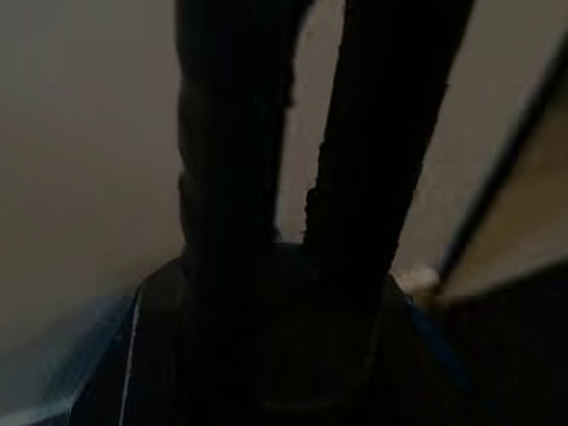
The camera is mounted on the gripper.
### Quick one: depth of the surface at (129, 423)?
roughly 6.6 centimeters

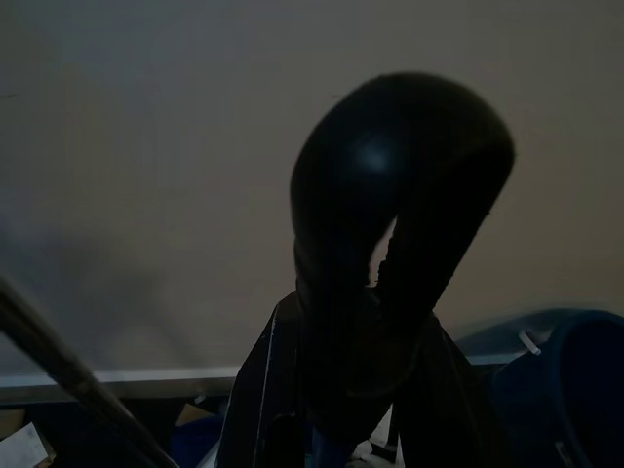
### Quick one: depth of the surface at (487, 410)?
roughly 6.6 centimeters

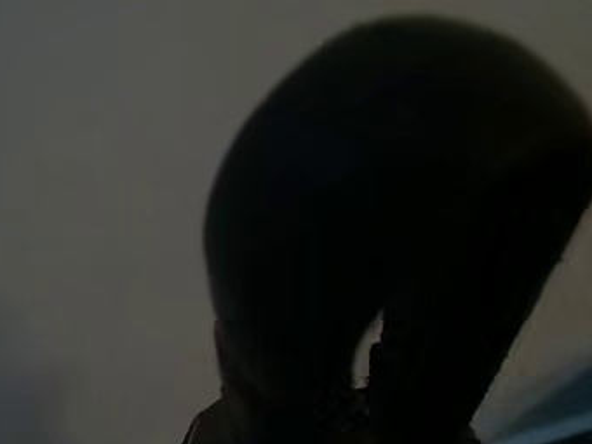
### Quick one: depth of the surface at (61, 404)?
roughly 39.0 centimeters

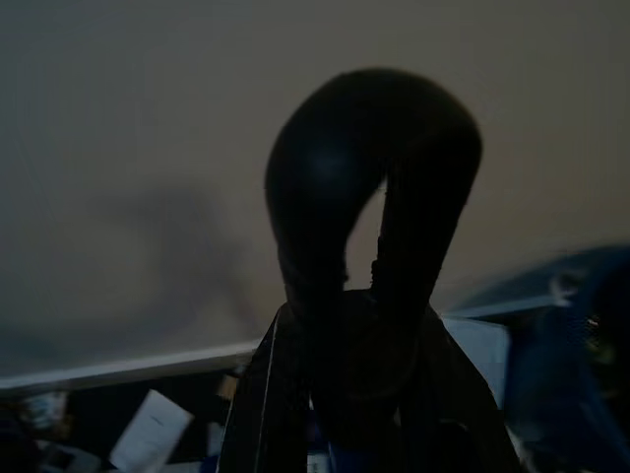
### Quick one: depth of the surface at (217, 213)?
roughly 34.7 centimeters

